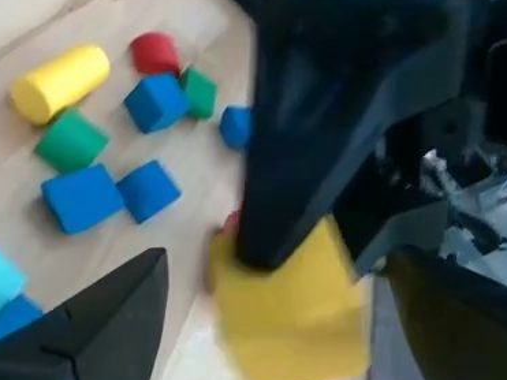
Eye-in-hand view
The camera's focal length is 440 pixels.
If we keep only the pixel columns to the right of the yellow cylinder at (56,84)'s center, is the yellow block at (293,327)'s center kept?
yes
Looking at a transparency of this image from its reverse side, is the yellow cylinder at (56,84) to the left or right?
right
